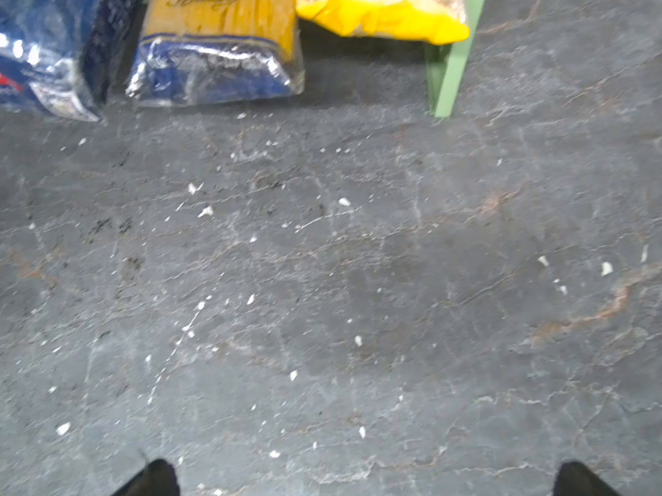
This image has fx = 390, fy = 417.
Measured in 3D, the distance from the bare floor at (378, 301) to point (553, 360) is 5.1 inches.
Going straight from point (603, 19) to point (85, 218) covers 19.6 inches.
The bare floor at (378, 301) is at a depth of 11.2 inches.
